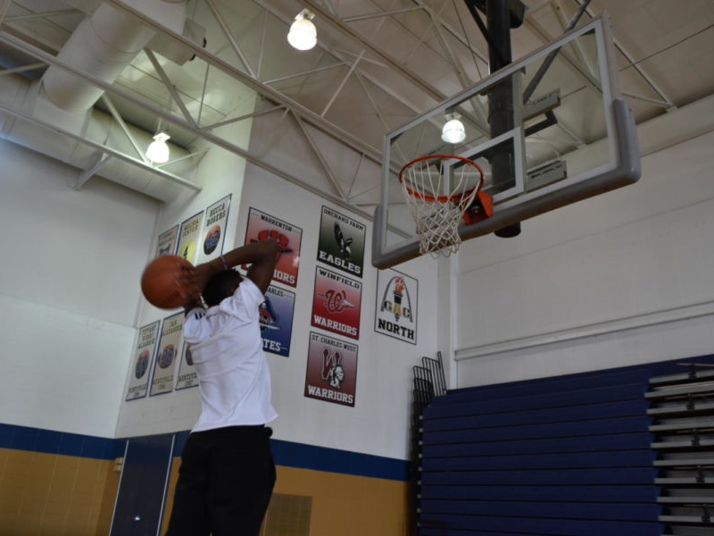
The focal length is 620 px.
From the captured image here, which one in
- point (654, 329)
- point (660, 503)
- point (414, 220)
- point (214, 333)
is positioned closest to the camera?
point (214, 333)

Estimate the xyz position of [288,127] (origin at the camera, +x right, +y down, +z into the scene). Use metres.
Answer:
(-0.90, -1.85, 8.21)

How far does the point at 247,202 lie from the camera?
291 inches

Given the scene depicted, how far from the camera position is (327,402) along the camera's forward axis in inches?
291

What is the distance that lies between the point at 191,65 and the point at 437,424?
540 centimetres

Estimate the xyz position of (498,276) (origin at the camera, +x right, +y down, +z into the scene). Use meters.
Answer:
(1.98, 0.12, 8.69)

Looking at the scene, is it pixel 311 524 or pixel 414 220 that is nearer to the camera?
pixel 414 220

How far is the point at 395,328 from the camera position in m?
8.54

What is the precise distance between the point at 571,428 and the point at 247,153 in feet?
15.7

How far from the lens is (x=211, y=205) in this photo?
7786 mm

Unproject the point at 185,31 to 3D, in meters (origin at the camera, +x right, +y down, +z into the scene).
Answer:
(-1.80, -2.47, 6.54)

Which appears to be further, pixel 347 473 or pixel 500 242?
pixel 500 242

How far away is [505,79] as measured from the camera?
15.8 feet

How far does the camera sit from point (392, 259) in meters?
4.99

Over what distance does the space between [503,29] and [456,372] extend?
193 inches

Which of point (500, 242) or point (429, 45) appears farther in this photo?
point (500, 242)

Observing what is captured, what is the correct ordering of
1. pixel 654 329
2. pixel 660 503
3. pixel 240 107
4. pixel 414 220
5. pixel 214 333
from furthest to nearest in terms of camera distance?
pixel 240 107, pixel 654 329, pixel 660 503, pixel 414 220, pixel 214 333

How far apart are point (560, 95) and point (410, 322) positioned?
488 cm

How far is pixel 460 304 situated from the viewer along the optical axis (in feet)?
29.7

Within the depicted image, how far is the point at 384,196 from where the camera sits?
5434 millimetres

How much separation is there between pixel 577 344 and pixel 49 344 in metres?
6.32

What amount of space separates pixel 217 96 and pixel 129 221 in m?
2.11

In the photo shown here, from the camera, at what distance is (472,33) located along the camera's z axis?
7.03m
